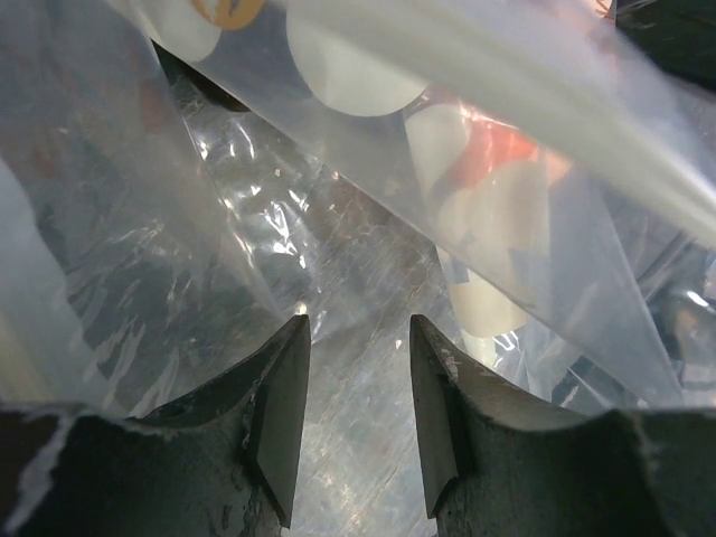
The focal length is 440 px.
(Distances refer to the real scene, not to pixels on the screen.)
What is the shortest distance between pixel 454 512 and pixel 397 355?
125 millimetres

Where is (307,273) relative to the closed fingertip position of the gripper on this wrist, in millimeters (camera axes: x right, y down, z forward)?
(-20, -17, 18)

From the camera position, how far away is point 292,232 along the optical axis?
0.160m

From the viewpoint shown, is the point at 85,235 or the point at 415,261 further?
the point at 415,261

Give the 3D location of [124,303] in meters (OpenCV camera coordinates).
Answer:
(-0.071, 0.011, 0.129)

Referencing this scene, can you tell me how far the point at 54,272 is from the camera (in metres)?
0.116

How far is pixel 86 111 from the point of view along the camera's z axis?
115 mm

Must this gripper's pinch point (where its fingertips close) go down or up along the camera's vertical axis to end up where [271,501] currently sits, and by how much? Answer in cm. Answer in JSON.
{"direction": "down", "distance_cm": 2.7}

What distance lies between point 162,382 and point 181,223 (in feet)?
0.168

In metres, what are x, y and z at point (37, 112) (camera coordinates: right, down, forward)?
(-0.083, -0.039, 0.109)

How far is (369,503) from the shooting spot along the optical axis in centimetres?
20.8

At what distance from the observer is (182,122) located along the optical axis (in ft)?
0.429

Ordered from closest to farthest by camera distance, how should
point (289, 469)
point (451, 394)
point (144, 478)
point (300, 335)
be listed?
point (144, 478)
point (451, 394)
point (289, 469)
point (300, 335)

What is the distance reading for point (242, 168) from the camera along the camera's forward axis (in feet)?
0.475

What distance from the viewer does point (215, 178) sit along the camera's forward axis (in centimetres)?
14.0

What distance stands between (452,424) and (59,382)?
0.362ft

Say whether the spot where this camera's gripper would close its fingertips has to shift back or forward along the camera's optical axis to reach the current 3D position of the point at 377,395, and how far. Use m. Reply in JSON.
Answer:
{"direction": "forward", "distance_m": 0.051}

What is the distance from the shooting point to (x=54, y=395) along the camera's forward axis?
0.396 ft

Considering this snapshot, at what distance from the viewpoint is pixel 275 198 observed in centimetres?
15.4

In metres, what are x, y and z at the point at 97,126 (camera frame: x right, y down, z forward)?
(-0.073, -0.038, 0.117)

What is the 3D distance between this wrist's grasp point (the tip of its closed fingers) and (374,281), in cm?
4.2

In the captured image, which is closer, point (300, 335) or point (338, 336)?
point (300, 335)

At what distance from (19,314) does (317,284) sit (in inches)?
3.62

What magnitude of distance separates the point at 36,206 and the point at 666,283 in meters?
0.444

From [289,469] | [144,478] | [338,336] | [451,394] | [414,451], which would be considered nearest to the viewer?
[144,478]

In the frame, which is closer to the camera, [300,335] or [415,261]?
[300,335]

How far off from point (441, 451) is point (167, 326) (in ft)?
0.310
